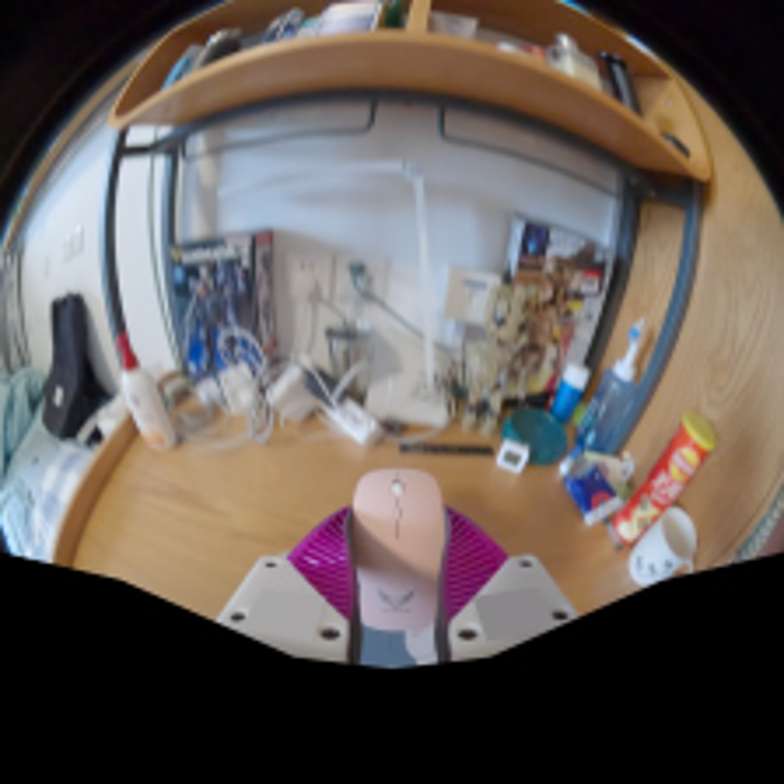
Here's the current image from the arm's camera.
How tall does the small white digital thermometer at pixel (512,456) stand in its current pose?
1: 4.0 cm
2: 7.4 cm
1
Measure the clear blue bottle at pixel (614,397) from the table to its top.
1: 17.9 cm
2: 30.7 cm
1
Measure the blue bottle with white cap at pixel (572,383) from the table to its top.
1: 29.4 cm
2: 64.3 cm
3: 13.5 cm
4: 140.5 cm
3
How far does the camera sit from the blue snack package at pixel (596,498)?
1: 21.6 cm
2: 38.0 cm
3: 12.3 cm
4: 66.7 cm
2
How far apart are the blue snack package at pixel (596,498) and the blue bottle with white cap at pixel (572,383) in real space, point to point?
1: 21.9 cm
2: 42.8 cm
1
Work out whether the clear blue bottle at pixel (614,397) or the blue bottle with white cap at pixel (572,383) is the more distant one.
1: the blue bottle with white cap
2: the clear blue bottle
1
